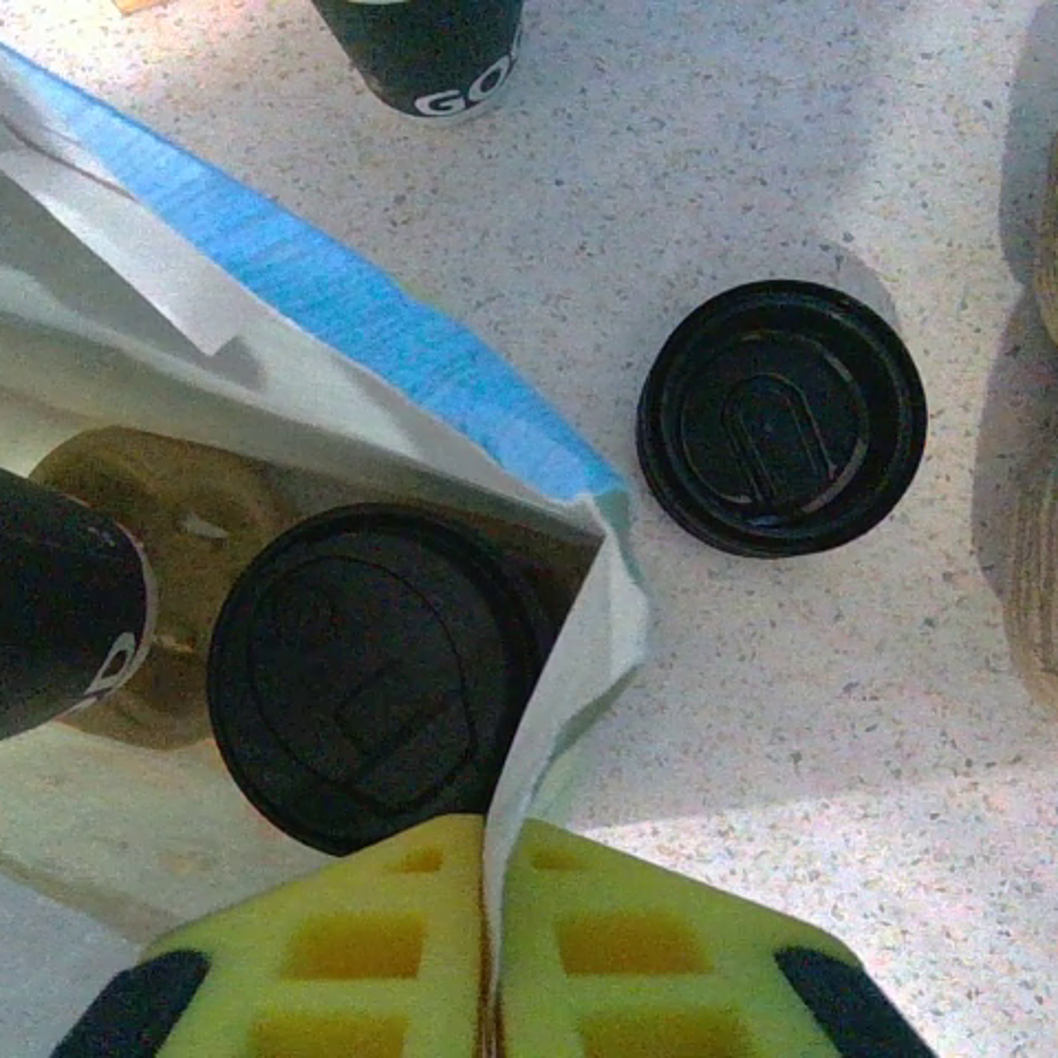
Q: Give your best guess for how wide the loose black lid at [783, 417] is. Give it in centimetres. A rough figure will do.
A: ~9 cm
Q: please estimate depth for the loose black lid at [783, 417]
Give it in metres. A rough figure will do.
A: ~0.29 m
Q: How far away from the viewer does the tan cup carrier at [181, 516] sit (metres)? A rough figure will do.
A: ~0.29 m
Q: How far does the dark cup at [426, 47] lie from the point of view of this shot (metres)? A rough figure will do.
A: ~0.28 m
